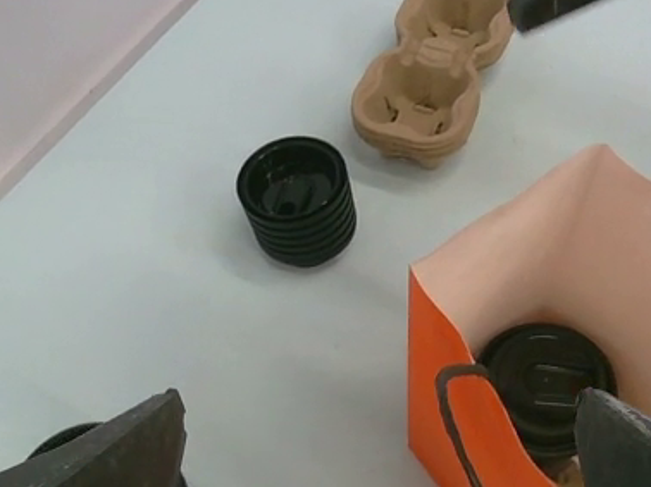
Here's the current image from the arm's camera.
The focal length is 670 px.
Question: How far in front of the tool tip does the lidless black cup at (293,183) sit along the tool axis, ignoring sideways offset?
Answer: approximately 36.7 cm

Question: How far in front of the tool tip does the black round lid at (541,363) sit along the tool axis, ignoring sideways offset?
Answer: approximately 16.7 cm

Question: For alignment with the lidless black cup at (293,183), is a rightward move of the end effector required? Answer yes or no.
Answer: no

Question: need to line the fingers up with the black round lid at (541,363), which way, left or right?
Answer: right

